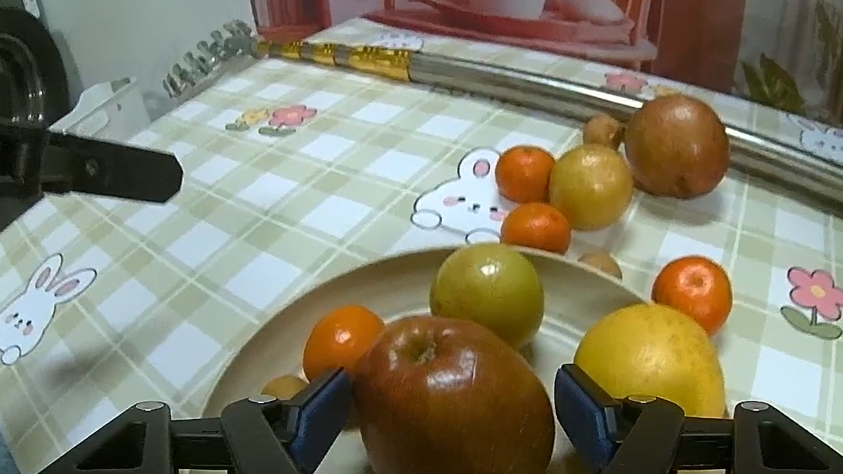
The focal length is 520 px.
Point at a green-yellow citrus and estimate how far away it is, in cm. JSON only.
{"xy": [488, 293], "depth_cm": 19.8}
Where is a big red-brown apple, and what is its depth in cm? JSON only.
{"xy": [453, 413], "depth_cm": 11.5}
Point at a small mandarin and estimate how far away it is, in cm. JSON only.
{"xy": [340, 337], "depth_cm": 17.0}
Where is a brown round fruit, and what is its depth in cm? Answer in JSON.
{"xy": [677, 145], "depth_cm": 27.5}
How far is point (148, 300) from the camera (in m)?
0.263
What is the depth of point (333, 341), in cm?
16.9
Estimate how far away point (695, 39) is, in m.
0.593
